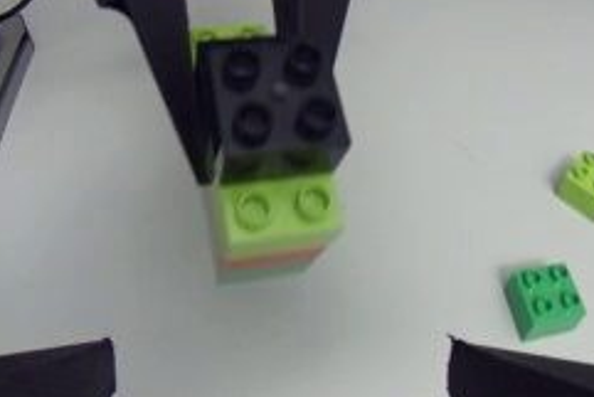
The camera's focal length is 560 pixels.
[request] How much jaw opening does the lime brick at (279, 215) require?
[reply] around 0.7 inches
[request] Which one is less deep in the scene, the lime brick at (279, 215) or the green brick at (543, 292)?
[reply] the lime brick
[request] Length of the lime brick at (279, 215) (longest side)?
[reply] around 1.3 inches
